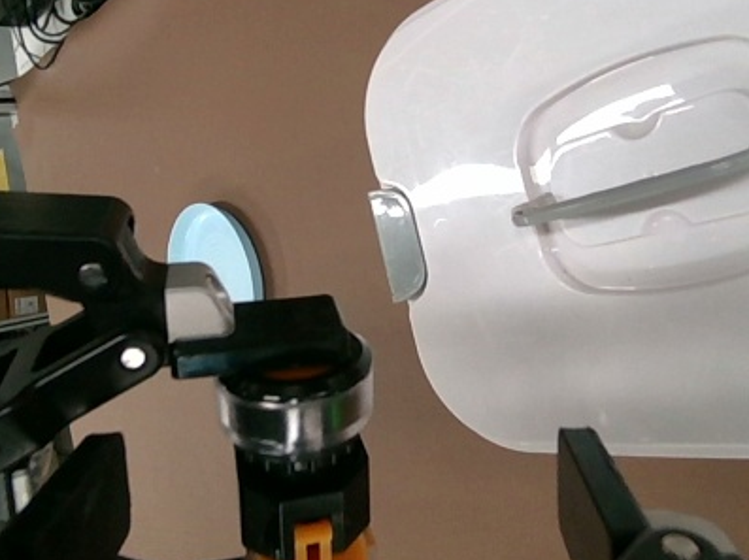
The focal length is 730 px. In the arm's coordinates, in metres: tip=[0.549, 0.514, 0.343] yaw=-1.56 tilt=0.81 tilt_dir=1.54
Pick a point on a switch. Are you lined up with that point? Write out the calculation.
Switch: at (302, 479)
Spot straight below the gripper: (701, 291)
Offset right in the image ≈ -0.012 m
Offset up in the image ≈ -0.012 m
Image right, in the arm's axes = (cos(yaw), sin(yaw)) = (cos(-1.56), sin(-1.56)) = (0.011, -1.000)
Image up, in the arm's axes = (-sin(yaw), cos(yaw)) = (1.000, 0.011)
Move = offset right × image right + offset up × image up = -0.012 × (0.011, -1.000) + (-0.012) × (1.000, 0.011) = (-0.012, 0.012) m
New position = tip + move = (0.549, 0.514) + (-0.012, 0.012) = (0.537, 0.526) m
Distance to move = √((-0.012)² + 0.012²) = 0.017 m
Lined up (within 0.02 m)? 0.017 < 0.02, so yes
